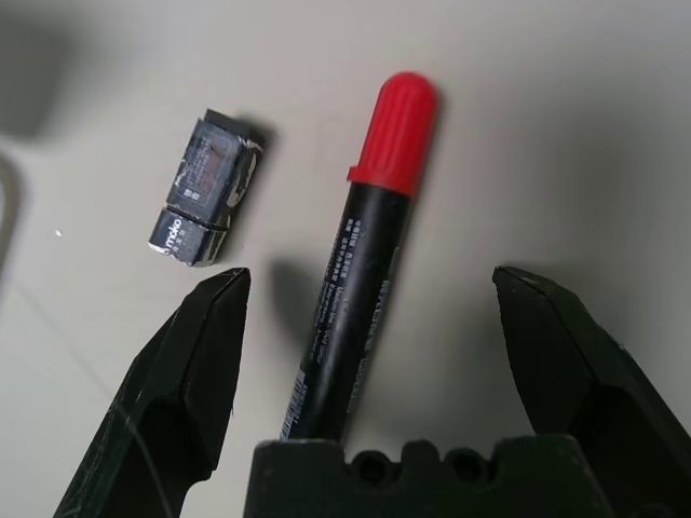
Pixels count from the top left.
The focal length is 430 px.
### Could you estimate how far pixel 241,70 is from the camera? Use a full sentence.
Relative to the camera, pixel 241,70 sits at a depth of 5.0in.

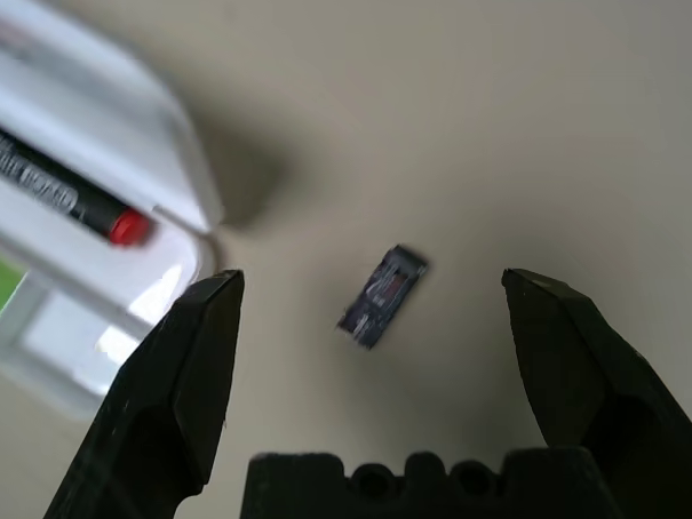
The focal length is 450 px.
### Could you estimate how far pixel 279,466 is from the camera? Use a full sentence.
Relative to the camera, pixel 279,466 sits at a depth of 2.4in.

